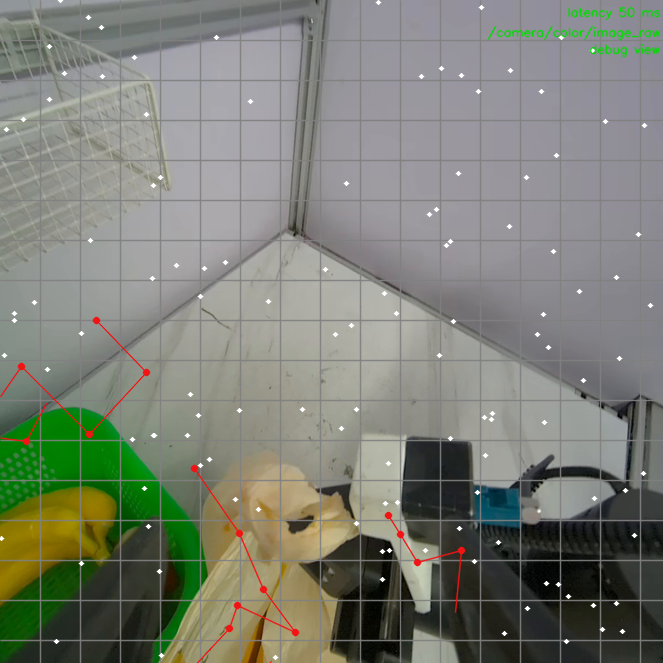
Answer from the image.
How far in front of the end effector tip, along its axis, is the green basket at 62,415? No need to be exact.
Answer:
267 mm
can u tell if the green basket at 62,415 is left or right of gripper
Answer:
left
